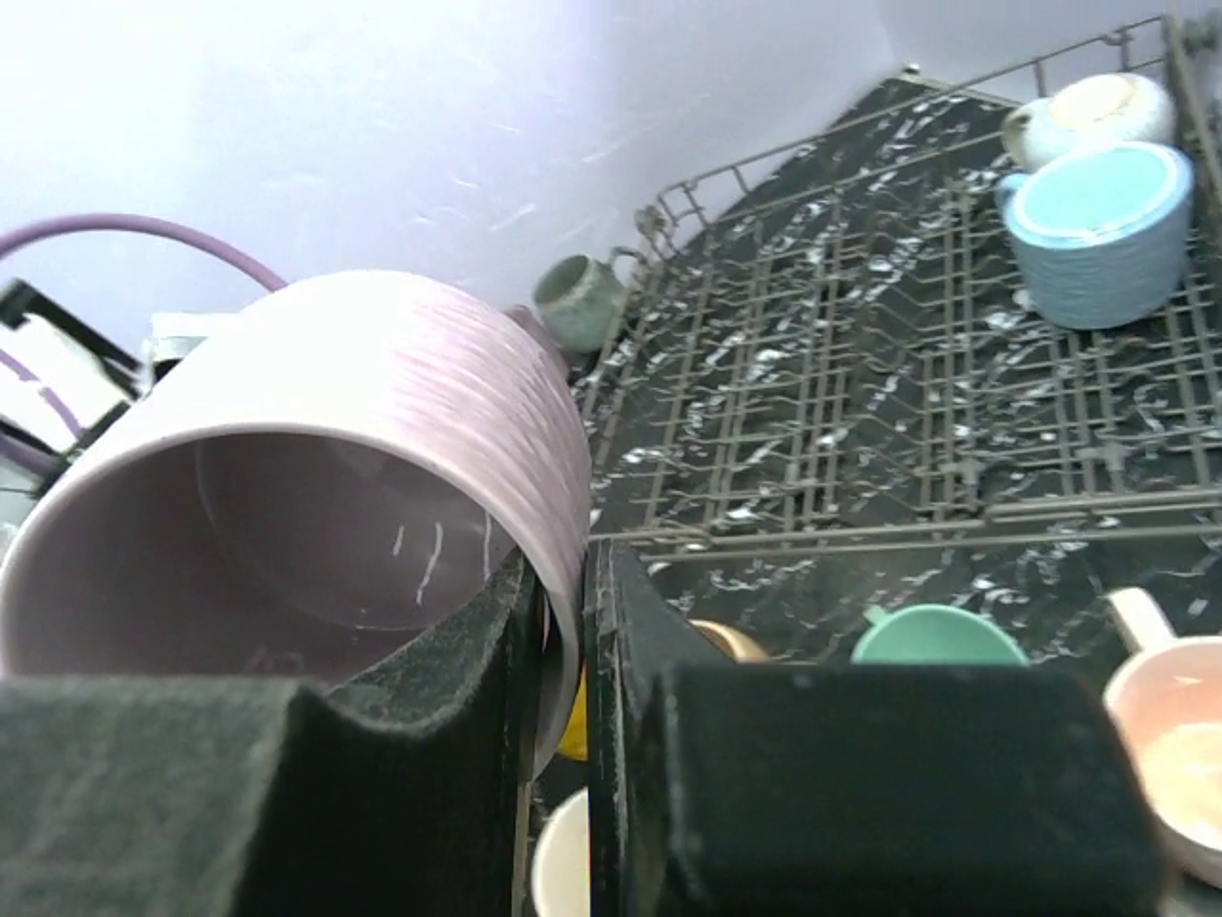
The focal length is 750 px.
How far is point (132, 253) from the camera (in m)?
0.71
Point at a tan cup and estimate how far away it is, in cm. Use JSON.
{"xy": [1165, 696], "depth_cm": 32.8}
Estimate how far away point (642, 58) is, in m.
0.80
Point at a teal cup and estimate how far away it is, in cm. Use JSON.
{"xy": [927, 635], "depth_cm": 42.9}
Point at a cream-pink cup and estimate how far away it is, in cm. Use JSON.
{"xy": [325, 482], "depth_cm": 18.5}
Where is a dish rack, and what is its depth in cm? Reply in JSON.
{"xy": [829, 377], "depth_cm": 64.2}
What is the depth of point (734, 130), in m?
0.88
